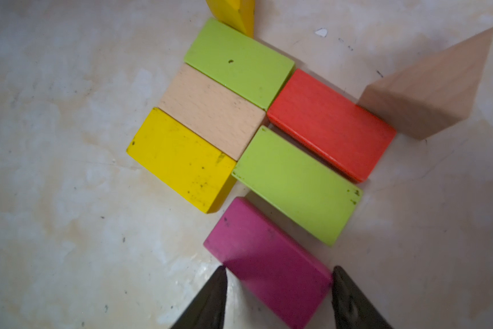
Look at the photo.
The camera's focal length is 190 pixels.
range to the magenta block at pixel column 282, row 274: 9 centimetres.
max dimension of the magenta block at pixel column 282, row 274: 6 centimetres.
